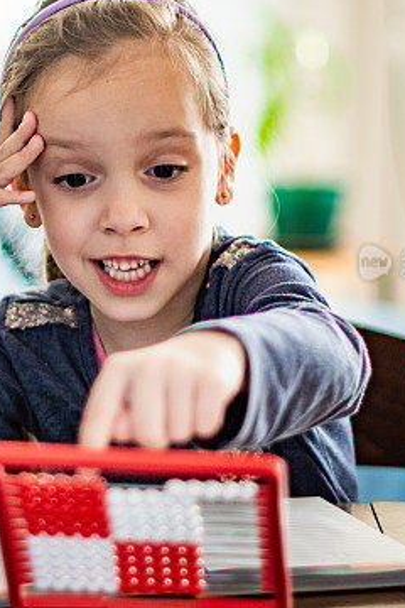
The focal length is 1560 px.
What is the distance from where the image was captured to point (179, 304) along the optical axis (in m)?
1.18

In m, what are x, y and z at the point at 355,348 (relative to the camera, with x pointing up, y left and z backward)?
(-0.03, -0.09, -0.98)

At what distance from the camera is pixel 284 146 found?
181 inches

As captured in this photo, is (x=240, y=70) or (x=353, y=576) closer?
(x=353, y=576)

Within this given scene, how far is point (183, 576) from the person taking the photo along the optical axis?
70 cm

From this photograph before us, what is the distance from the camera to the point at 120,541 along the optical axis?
2.22 feet

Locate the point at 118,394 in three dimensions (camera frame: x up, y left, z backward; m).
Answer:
(-0.04, 0.03, -0.65)

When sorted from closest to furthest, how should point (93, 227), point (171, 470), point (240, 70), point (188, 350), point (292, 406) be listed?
1. point (171, 470)
2. point (188, 350)
3. point (292, 406)
4. point (93, 227)
5. point (240, 70)

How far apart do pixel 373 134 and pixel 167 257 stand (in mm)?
3765

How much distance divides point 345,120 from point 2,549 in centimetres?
418

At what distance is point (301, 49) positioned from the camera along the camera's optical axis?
4.42 metres

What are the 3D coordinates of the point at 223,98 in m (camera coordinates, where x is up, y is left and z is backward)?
(0.16, -0.02, -1.19)

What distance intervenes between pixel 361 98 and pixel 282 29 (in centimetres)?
62

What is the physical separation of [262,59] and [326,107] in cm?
33

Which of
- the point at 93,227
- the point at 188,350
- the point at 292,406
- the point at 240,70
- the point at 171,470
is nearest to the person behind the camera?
the point at 171,470

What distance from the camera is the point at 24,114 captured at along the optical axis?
1.12m

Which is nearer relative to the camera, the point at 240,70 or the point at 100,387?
the point at 100,387

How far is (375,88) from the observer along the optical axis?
4.77 meters

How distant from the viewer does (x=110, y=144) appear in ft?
3.52

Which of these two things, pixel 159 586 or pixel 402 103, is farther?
pixel 402 103

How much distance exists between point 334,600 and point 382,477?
4.59 feet

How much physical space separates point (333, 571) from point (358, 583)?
0.01 m

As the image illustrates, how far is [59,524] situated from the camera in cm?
68
